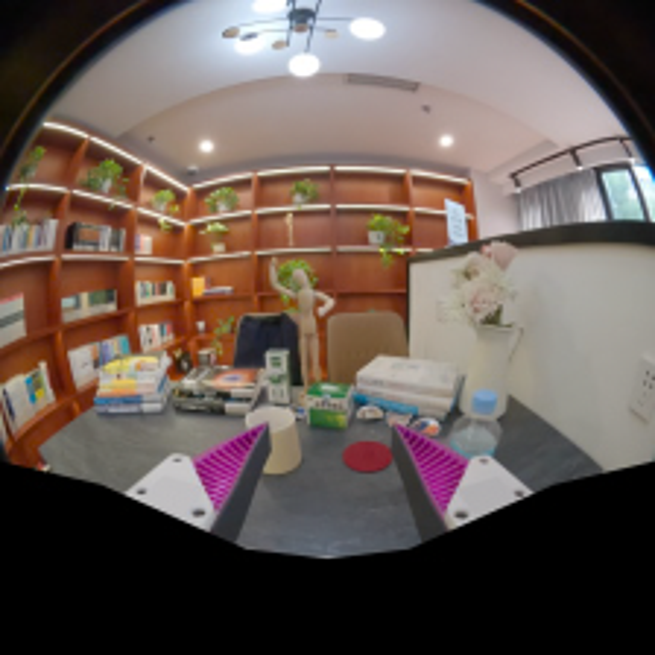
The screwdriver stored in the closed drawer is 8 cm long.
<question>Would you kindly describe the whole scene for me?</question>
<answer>A fisheye view looks across a dark grey table with stacks of books, a pale beige cup, a round red disc, a wooden figure, a green and white box, a bottle with a blue cap and a vase of pale flowers. Behind it are chairs and wooden shelves filled with books and green plants. Lights hang from the white ceiling, and a curtained window is on the right.</answer>
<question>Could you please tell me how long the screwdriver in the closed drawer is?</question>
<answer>8 cm</answer>
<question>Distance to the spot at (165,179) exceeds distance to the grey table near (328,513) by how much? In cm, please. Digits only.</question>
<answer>150</answer>
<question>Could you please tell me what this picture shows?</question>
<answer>A two-fingered gripper with purple ribbed pads reaches over a dark grey table holding books, a cup and other items, in a room lined with wooden bookshelves.</answer>
